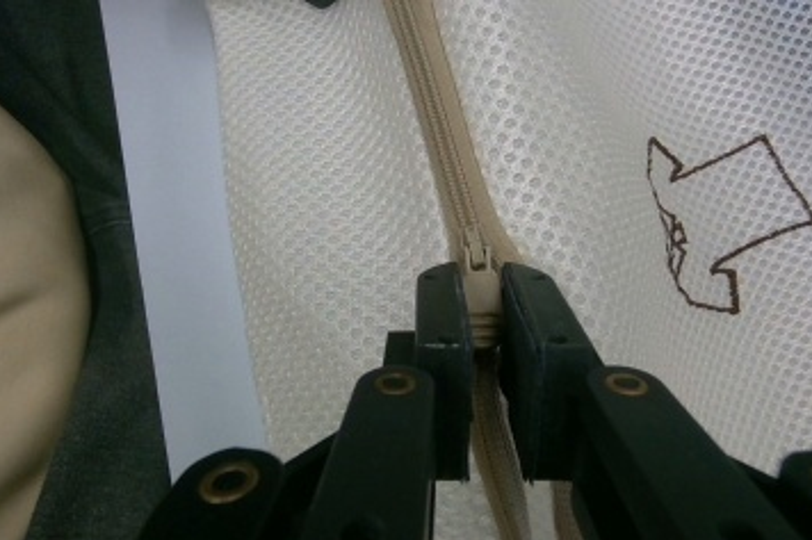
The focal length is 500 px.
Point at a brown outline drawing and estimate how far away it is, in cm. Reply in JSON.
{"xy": [678, 176], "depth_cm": 16.8}
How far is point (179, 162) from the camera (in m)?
0.164
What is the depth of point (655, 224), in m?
0.161
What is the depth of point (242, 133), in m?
0.147
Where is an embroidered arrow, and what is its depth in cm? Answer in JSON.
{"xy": [731, 201], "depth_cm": 16.4}
